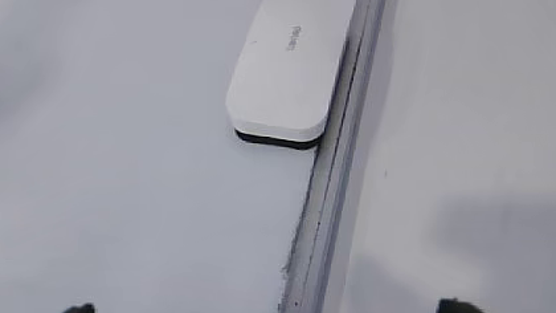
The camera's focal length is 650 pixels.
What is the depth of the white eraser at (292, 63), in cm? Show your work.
Real size ≈ 6.2 cm
Opposite edges: (241, 51), (336, 74)
Size in pixels = sqrt((336 - 241)^2 + (74 - 51)^2) = 98 px
Depth = focal length * real size / size in pixels = 650 * 6.2 / 98 = 41.1 cm
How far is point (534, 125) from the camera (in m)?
0.413
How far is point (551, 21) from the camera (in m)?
0.469
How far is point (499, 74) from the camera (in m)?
0.441
